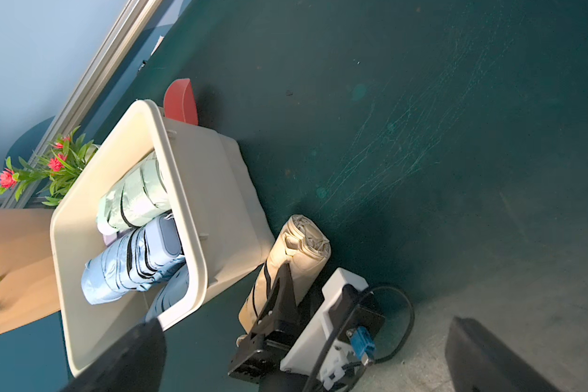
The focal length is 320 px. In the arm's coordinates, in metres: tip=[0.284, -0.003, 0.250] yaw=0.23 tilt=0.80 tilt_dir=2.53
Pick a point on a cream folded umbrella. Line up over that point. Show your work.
Cream folded umbrella: pixel (300, 246)
Going straight down, the gripper lands at: (448, 250)
Error right in the picture: about -0.140 m
Error up in the picture: about -0.004 m
Picture right, in the arm's axes = (cos(yaw), sin(yaw)) = (cos(0.23), sin(0.23)) = (0.974, 0.228)
Picture up, in the arm's axes = (-sin(yaw), cos(yaw)) = (-0.228, 0.974)
Move = error right * picture right + error up * picture up = -0.140 * (0.974, 0.228) + (-0.004) * (-0.228, 0.974) = (-0.135, -0.036) m
Target = tip + move = (0.284, -0.003) + (-0.135, -0.036) = (0.149, -0.039) m
Distance to move = sqrt((-0.135)^2 + (-0.036)^2) = 0.140 m
Lined up before moving (within 0.02 m)? 0.140 >= 0.02, so no
